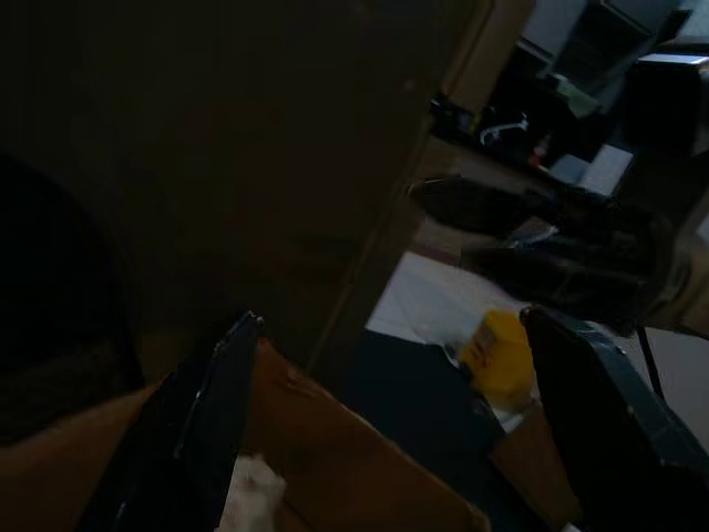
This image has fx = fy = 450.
What's the distance to the point at [381, 237] from the camera position, in inches? Format: JSON
=> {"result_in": 24.1}
What's the camera's distance to the point at [450, 201], in inches? Format: JSON
=> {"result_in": 8.5}
Work out how far the point at [461, 130] is from the camera's viewpoint. Answer in inches. Format: JSON
=> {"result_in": 22.8}
what is distance of the point at [466, 513] to the camera
Answer in inches. Format: JSON
=> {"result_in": 16.6}
Checking: how far is the point at [469, 201] from my camera right now, in inches? Format: JSON
=> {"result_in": 8.3}
So which is further, the point at [332, 261] or the point at [232, 439]? Format: JSON
=> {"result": "point at [332, 261]"}
